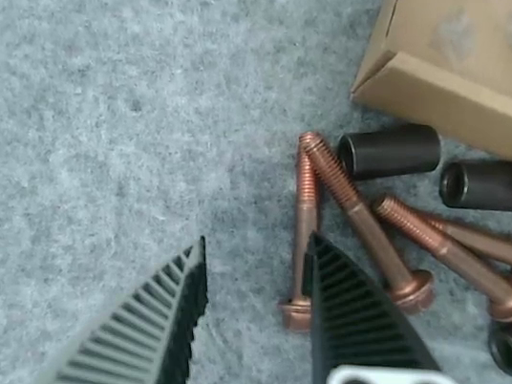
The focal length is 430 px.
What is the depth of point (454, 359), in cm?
16.4
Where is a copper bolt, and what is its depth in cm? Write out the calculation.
Location: (296, 309)
Edge pixels: (293, 329), (308, 160)
Apparent size = √((308 − 293)² + (329 − 160)²) = 170 px
Actual size ≈ 6.2 cm
Distance = focal length × actual size ÷ apparent size = 430 × 6.2 ÷ 170 = 15.7 cm
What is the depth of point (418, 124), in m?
0.165
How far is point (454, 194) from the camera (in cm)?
16.5
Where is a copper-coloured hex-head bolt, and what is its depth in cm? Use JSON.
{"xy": [411, 288], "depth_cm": 15.7}
